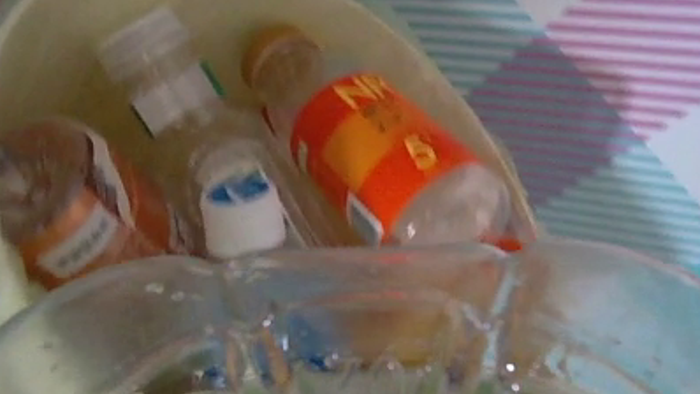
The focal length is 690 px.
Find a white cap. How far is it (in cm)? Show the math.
Pixel: (157, 32)
Endpoints: (104, 64), (181, 21)
Apparent size = sqrt((181 - 104)**2 + (64 - 21)**2) = 88 px
Actual size ~ 3.8 cm
Depth = focal length * actual size / apparent size = 690 * 3.8 / 88 = 29.8 cm
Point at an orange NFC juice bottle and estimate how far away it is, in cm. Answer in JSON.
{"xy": [407, 185], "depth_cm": 26.8}
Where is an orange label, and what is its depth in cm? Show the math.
Pixel: (371, 150)
Endpoints: (324, 190), (418, 107)
Apparent size = sqrt((418 - 324)**2 + (190 - 107)**2) = 125 px
Actual size ~ 5.3 cm
Depth = focal length * actual size / apparent size = 690 * 5.3 / 125 = 29.3 cm
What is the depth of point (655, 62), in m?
0.375
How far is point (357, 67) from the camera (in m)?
0.377
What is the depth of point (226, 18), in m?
0.343
